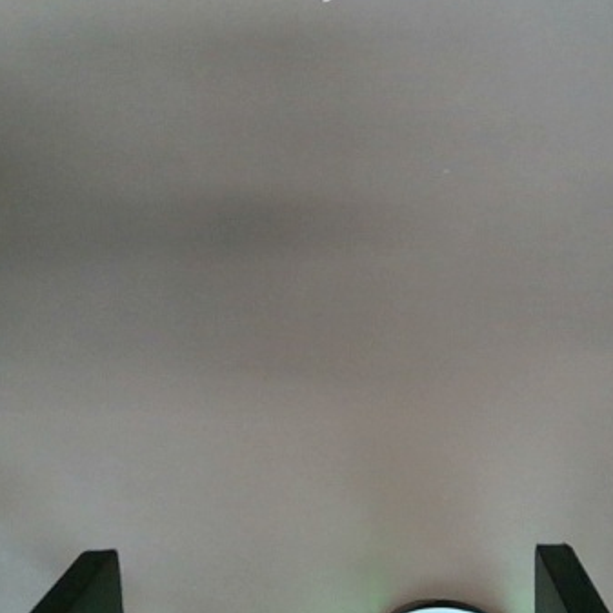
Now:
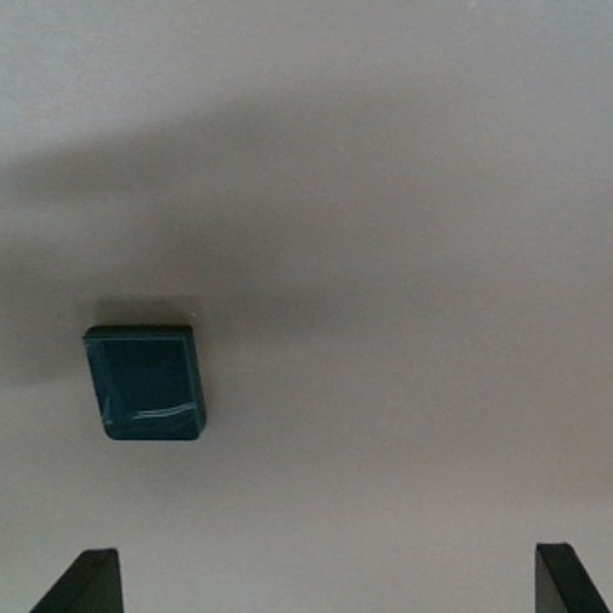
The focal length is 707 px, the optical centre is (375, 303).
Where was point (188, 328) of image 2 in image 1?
out of view
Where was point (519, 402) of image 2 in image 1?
[210, 288]
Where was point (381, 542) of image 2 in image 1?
[88, 395]
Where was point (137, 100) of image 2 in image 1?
out of view
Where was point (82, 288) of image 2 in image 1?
out of view
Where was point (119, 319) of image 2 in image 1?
out of view
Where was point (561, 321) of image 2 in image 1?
[248, 221]
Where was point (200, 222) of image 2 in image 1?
out of view
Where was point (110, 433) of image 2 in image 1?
out of view
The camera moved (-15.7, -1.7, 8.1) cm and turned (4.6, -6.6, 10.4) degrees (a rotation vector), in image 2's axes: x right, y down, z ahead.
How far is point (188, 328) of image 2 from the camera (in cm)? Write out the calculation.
Match in image 1: out of view, so can't triangulate
Depth by eye: about 47.1 cm
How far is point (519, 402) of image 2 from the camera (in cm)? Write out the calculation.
Match in image 1: (210, 288)
Lens distortion: small
Without the rotation = (210, 288) rotated by (-4.6, 6.6, -10.4) degrees = (298, 367)
Parallax in x = 298 - 519 = -221 px
Pixels from centre = 298 - 375 = -77 px
Depth = (focal length * move right - pixels from centre * move ahead) / parallax = (707 * (-15.7) - (-77) * 8.1) / (-221) = (-11099.9 - (-623.7)) / (-221) = -10476.2 / (-221) = 47.4 cm
